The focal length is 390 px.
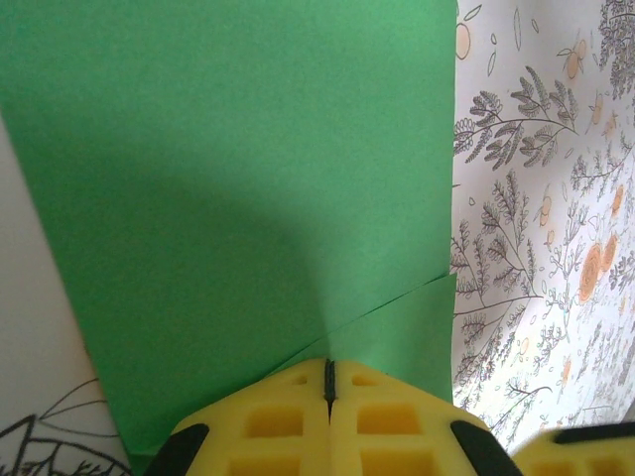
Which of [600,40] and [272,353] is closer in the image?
[272,353]

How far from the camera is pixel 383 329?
0.352 ft

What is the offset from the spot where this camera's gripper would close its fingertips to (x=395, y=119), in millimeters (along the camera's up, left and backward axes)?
(64, -16, -1)

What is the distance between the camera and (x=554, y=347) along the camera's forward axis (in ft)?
0.734

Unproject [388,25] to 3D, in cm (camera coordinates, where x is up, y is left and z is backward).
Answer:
(4.8, -1.5, -8.7)

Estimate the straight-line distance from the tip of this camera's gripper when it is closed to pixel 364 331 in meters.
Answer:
0.016

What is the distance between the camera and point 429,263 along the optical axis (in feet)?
0.380

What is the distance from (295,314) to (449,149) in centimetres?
6.7

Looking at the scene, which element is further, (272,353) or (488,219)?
(488,219)

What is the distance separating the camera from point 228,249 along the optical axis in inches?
2.84

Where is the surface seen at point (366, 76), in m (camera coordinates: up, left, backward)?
(0.036, -0.010, -0.086)

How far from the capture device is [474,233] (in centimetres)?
13.4

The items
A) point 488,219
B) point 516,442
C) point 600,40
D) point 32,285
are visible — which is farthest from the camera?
point 516,442

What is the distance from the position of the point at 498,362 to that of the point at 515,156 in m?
0.090

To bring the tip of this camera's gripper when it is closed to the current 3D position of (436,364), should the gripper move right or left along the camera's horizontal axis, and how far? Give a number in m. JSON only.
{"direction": "right", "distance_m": 0.037}

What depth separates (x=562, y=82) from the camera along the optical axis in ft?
0.521

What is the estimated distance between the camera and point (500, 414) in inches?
7.29

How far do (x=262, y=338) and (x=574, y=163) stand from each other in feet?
0.599

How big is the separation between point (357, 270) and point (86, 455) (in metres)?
0.064

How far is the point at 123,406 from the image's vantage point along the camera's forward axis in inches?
2.55

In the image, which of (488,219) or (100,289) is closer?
(100,289)

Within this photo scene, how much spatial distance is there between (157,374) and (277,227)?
0.035m

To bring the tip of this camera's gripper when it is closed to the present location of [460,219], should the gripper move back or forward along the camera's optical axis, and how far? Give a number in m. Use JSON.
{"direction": "forward", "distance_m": 0.032}

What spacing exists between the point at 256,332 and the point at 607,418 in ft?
1.579

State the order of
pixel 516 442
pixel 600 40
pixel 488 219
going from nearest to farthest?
pixel 488 219
pixel 600 40
pixel 516 442

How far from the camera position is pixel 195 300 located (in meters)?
0.070

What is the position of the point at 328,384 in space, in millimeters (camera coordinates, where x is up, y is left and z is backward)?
(-29, -2, -77)
